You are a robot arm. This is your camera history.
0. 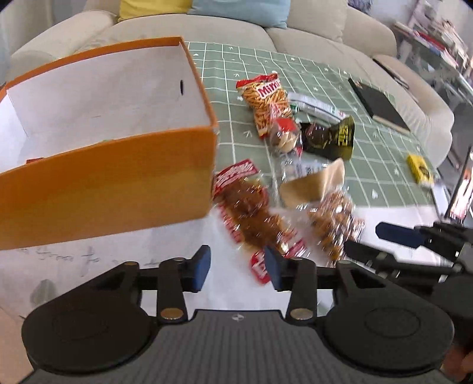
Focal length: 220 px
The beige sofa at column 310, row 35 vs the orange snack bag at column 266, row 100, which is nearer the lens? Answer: the orange snack bag
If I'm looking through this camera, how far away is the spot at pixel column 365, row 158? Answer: 33.8 centimetres
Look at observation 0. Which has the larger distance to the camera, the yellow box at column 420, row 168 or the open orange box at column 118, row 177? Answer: the yellow box
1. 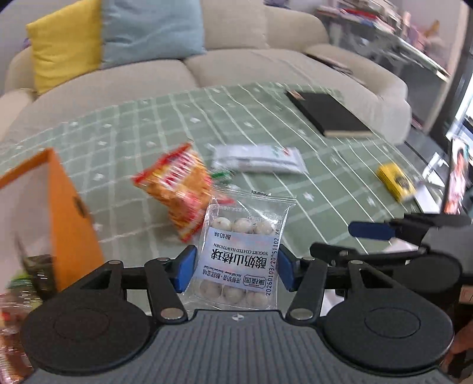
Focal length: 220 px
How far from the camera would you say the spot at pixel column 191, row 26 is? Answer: 68.7 centimetres
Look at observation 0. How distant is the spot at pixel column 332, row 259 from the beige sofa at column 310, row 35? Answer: 98.8 centimetres
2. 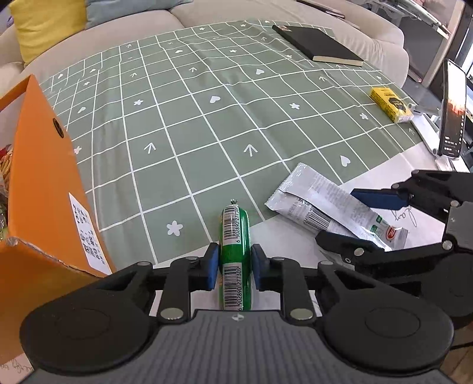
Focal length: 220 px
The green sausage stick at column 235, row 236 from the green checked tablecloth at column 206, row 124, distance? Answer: 14.8 centimetres
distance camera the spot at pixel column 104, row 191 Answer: 19.3 centimetres
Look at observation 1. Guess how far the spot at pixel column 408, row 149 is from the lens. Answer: 129.4 centimetres
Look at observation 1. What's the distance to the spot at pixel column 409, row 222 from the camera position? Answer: 16.4 centimetres
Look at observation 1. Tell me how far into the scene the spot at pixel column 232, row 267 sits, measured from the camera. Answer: 13.7 centimetres
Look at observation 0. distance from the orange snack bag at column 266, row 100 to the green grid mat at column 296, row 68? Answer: 32.6 centimetres
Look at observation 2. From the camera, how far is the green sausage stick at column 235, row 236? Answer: 14.8 centimetres
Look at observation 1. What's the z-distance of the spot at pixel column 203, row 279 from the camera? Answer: 13.8 centimetres
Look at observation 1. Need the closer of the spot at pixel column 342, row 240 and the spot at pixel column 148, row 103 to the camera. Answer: the spot at pixel column 342, row 240
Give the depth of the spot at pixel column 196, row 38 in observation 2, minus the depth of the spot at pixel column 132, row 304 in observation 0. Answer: 33.4 centimetres
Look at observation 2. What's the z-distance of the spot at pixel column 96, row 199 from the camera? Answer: 18.8 centimetres
